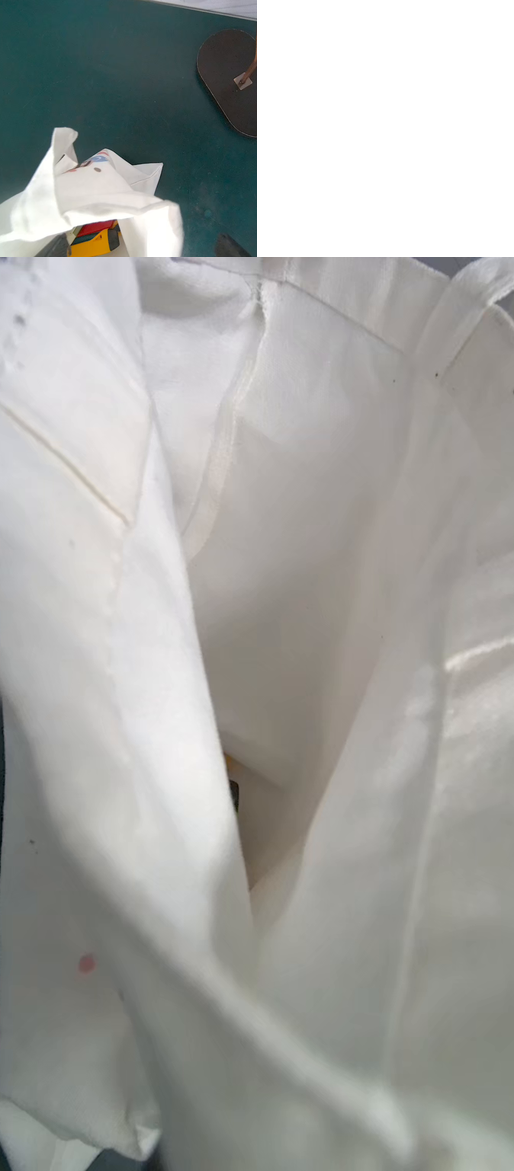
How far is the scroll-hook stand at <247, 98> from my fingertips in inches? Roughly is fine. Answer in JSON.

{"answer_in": 14}

